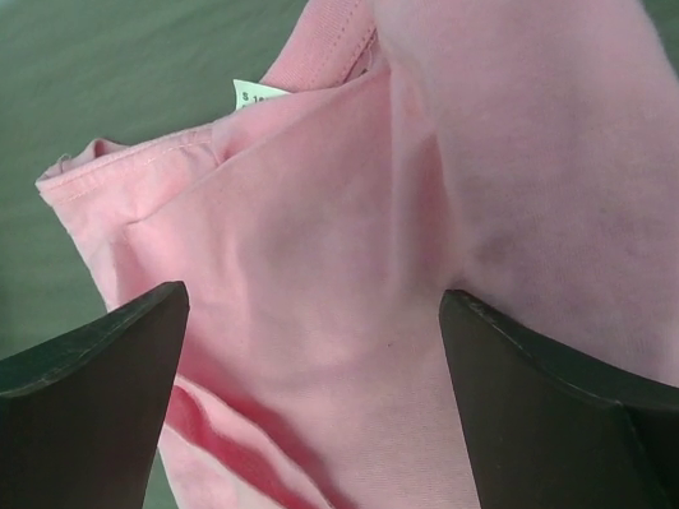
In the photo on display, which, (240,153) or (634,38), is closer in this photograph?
(634,38)

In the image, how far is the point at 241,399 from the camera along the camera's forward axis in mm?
188

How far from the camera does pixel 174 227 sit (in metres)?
0.192

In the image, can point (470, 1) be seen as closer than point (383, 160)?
Yes

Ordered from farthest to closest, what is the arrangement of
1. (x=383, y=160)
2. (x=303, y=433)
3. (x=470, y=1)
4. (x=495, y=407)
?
(x=303, y=433) > (x=383, y=160) > (x=470, y=1) > (x=495, y=407)

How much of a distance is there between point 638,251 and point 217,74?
152 millimetres

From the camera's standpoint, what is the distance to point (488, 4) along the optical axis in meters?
0.129

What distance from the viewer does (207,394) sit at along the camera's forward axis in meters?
0.191

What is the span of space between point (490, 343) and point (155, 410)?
3.27 inches

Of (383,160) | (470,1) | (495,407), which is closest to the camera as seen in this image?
(495,407)

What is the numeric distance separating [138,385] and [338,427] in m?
0.079

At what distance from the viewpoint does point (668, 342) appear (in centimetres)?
12.4

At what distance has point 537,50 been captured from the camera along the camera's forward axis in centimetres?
12.7

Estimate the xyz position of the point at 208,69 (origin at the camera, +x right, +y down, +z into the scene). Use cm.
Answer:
(-5.1, -7.2, 18.9)

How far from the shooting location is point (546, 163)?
12.9 centimetres

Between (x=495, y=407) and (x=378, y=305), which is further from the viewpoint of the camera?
(x=378, y=305)

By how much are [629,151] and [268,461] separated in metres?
0.154

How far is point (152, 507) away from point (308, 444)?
103mm

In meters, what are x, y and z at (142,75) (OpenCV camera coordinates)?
(-0.084, -0.076, 0.207)

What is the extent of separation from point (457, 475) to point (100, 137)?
0.666ft

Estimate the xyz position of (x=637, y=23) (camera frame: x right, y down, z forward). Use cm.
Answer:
(7.1, -5.5, 11.9)

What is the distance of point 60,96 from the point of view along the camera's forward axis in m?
0.237

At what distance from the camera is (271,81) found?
168mm
